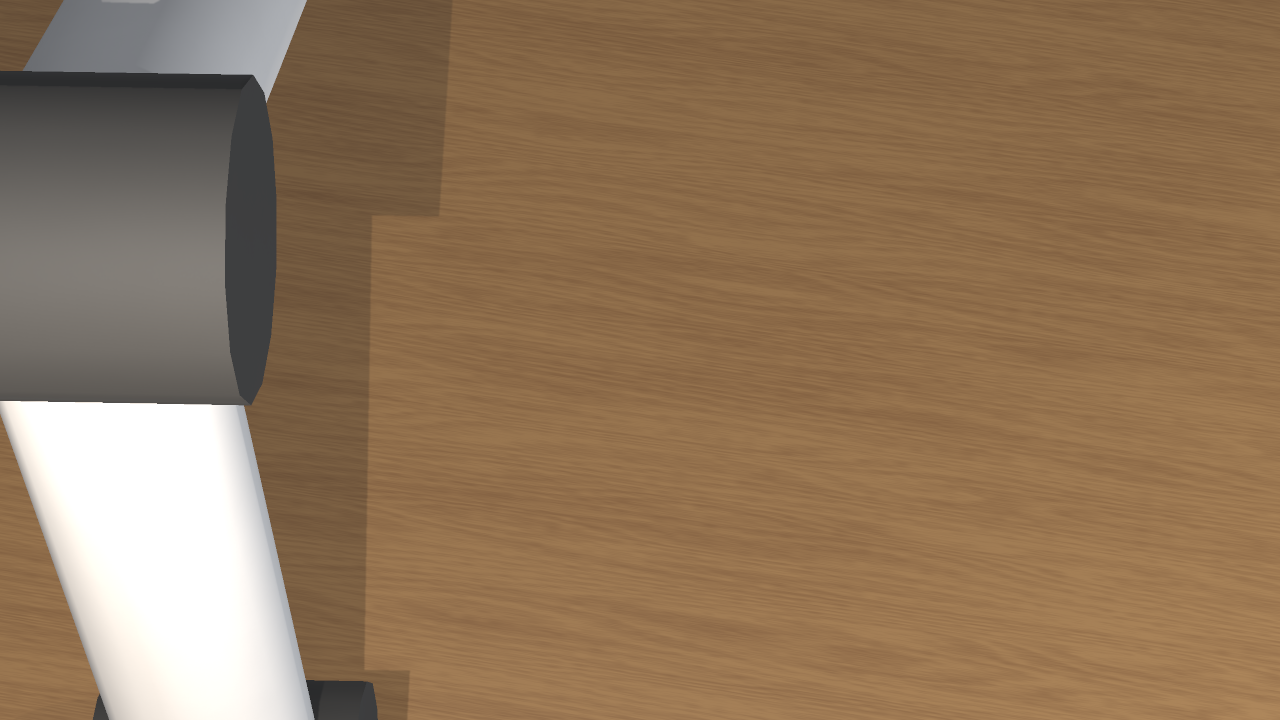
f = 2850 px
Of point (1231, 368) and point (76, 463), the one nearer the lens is point (76, 463).
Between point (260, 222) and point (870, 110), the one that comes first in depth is point (260, 222).
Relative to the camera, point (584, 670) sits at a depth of four feet.
